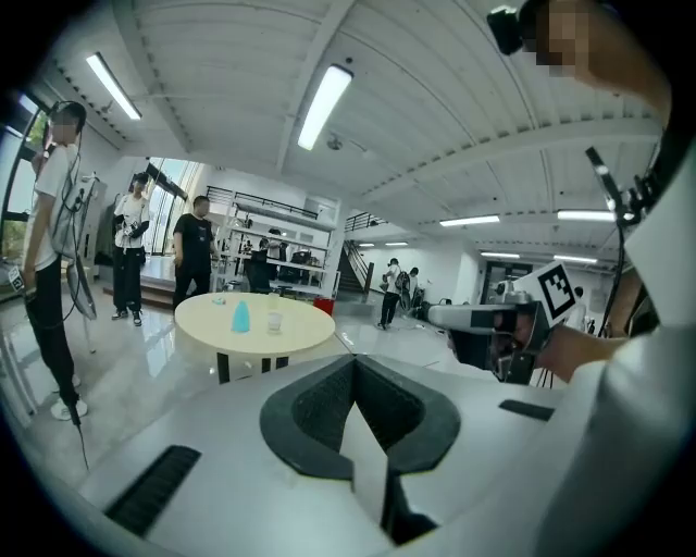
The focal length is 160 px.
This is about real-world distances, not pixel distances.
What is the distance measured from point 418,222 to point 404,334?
3103 millimetres

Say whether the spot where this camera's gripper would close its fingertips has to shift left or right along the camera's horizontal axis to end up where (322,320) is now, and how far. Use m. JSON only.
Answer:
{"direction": "left", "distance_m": 0.209}

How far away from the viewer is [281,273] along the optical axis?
136.64 inches

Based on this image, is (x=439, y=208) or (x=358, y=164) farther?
(x=439, y=208)

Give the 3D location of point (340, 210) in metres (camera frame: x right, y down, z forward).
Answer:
(-0.224, -1.433, 3.396)

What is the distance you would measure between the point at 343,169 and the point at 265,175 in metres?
1.503

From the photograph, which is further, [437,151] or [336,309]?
[336,309]

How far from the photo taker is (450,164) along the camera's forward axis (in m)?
1.693

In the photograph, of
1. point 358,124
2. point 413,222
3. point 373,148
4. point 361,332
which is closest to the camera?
point 358,124

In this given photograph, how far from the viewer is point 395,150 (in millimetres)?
1906

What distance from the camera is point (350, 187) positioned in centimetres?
331.7

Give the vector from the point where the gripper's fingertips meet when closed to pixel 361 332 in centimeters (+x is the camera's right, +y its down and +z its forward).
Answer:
(19.3, 103.6, 298.7)

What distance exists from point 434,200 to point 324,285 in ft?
9.319

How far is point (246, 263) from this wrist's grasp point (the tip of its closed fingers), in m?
2.368

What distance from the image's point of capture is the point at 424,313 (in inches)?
192.33

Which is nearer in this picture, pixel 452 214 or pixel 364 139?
pixel 364 139

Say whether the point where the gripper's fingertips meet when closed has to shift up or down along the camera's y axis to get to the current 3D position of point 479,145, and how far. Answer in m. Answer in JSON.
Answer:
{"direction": "up", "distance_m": 1.570}

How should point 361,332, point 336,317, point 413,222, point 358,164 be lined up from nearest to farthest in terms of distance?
point 358,164 < point 361,332 < point 336,317 < point 413,222

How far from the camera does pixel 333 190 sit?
327.7 cm

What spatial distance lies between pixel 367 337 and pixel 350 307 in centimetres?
128.9

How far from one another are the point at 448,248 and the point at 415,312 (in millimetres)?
2314

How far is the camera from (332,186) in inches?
127.92

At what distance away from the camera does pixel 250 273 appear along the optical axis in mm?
2011

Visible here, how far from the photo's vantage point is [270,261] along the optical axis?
8.308 feet

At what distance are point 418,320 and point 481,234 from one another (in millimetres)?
3133

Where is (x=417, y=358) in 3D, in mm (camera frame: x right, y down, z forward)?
(1045, 1303, 2348)

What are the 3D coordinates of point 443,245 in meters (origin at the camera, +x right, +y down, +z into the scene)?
(2.970, -1.015, 4.857)
